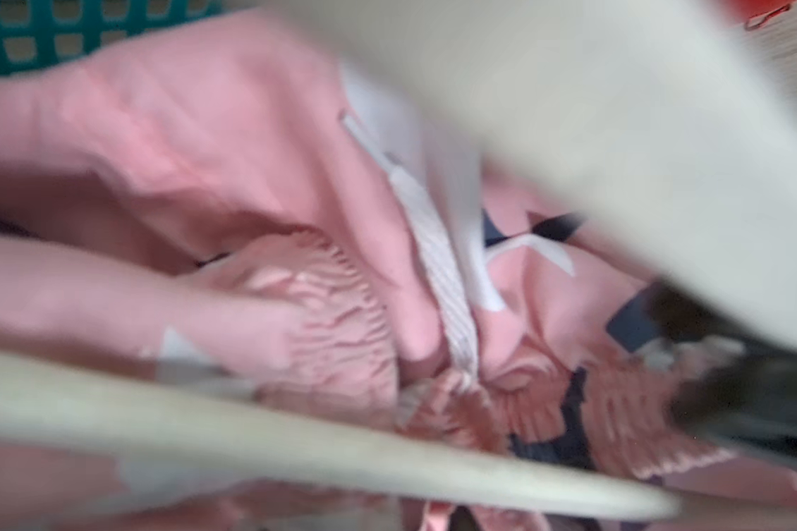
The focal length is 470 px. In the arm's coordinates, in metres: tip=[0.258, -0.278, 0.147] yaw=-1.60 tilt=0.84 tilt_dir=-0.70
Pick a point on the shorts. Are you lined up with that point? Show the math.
Shorts: at (164, 142)
Where the gripper would land if lowered vertically: (380, 492)
Offset right in the image ≈ -0.043 m
Offset up in the image ≈ 0.063 m
Image right, in the arm's axes = (cos(yaw), sin(yaw)) = (cos(-1.60), sin(-1.60)) = (-0.029, -1.000)
Image up, in the arm's axes = (-sin(yaw), cos(yaw)) = (1.000, -0.029)
Move = offset right × image right + offset up × image up = -0.043 × (-0.029, -1.000) + 0.063 × (1.000, -0.029) = (0.064, 0.041) m
New position = tip + move = (0.258, -0.278) + (0.064, 0.041) = (0.322, -0.237) m
Length of the move = √(0.064² + 0.041²) = 0.076 m
Lined up (within 0.02 m)? 0.076 ≥ 0.02, so no
